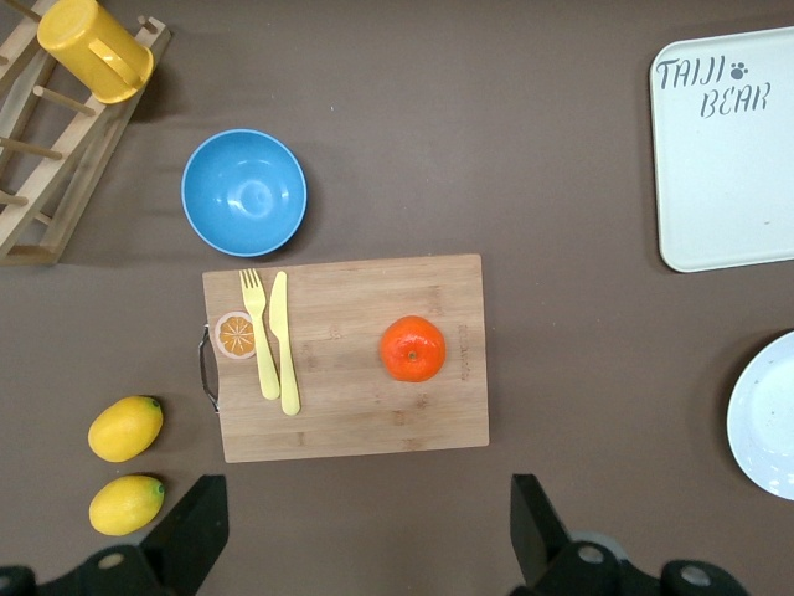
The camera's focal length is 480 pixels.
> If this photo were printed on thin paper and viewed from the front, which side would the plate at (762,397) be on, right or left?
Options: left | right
right
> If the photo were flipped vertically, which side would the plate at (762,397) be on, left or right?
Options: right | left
right
